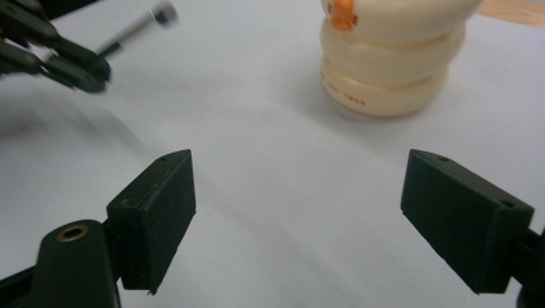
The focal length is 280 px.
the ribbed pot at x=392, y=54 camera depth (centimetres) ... 18.0
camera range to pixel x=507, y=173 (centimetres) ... 18.6
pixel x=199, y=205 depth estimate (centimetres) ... 20.2
